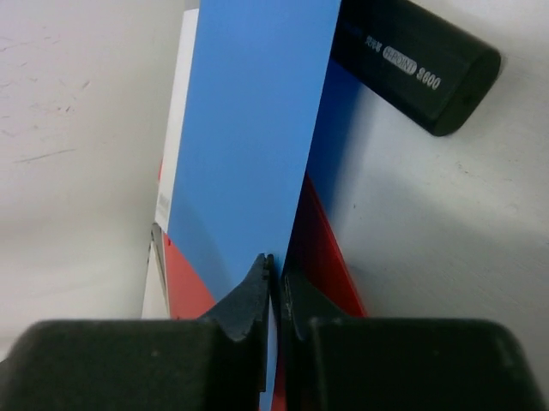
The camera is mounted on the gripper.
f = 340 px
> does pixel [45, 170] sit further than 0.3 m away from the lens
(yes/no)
yes
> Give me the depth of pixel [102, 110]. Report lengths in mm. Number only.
433
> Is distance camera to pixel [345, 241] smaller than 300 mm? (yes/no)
yes
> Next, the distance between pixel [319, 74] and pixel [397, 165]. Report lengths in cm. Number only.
4.1
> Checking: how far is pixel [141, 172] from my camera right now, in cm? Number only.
49.9
